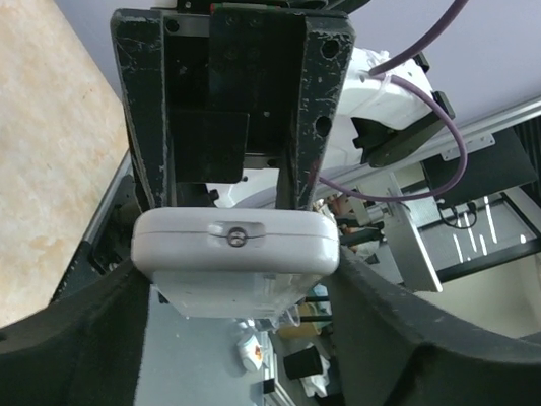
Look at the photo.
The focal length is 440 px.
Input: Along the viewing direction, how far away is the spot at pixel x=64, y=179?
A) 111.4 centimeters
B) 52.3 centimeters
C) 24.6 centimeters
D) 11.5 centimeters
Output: B
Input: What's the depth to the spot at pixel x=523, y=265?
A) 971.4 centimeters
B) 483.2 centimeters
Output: B
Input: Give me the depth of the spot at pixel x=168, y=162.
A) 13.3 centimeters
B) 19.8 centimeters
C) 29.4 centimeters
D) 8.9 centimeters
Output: B
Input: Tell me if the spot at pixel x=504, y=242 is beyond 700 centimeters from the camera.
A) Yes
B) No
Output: B
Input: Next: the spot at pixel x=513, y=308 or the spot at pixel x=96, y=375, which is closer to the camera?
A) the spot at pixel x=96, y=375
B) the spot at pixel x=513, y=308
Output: A
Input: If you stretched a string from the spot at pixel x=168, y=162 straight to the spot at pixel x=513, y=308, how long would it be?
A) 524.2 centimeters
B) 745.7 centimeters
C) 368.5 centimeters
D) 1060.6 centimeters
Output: A
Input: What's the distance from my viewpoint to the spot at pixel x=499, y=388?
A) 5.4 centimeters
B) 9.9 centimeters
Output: A
